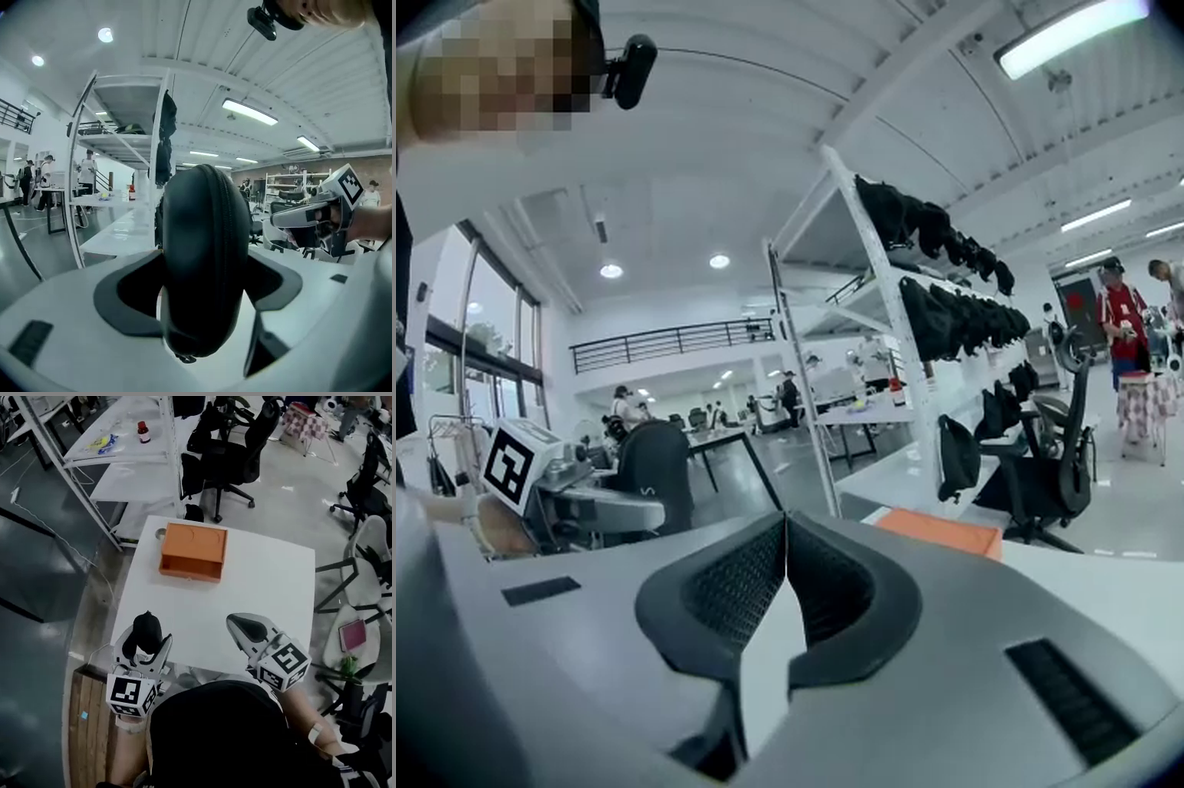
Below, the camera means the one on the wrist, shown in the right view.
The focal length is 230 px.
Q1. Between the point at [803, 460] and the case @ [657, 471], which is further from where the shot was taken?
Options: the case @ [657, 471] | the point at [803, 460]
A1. the point at [803, 460]

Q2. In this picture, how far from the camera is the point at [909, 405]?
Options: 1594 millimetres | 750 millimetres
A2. 750 millimetres

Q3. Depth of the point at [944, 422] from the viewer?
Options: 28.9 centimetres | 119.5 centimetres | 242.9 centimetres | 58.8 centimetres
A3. 58.8 centimetres

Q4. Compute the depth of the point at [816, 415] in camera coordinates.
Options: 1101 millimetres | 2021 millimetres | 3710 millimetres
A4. 1101 millimetres

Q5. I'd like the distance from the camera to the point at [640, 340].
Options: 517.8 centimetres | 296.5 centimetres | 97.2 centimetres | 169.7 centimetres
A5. 517.8 centimetres

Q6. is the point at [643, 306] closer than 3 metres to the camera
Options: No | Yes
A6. No

